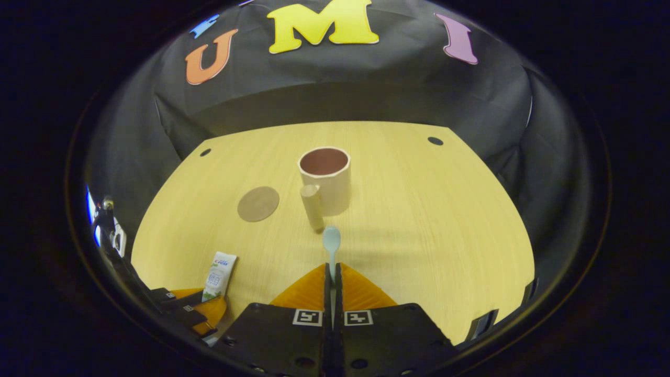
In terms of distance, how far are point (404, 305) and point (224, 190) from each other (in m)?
0.426

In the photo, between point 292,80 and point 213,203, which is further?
point 292,80

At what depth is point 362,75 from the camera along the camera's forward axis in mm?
372

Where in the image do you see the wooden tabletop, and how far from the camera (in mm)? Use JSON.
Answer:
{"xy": [419, 220], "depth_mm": 264}

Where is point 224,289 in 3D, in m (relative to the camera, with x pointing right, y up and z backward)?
(-0.167, -0.150, -0.198)

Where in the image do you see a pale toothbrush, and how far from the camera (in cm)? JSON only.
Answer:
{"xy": [331, 242], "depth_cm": 16.4}

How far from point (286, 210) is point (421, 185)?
0.889 feet

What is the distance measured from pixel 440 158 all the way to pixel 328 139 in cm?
31.7

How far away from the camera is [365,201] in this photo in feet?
0.990

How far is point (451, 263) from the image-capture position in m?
0.204

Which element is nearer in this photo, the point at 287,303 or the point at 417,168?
the point at 287,303

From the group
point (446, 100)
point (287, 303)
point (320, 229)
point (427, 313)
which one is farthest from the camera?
point (446, 100)

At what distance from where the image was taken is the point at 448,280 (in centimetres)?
18.8

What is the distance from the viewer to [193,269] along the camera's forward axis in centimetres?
22.3

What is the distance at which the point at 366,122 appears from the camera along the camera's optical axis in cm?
53.0

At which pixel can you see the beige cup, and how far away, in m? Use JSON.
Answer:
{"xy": [325, 181], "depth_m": 0.220}

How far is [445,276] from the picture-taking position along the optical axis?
0.634ft

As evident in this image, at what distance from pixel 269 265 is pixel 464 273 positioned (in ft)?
1.002

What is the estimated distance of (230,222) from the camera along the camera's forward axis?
29.5 cm

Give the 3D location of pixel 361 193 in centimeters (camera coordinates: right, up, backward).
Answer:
(5.6, 2.3, -31.4)

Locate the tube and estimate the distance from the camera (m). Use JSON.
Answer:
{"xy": [220, 273], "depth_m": 0.214}
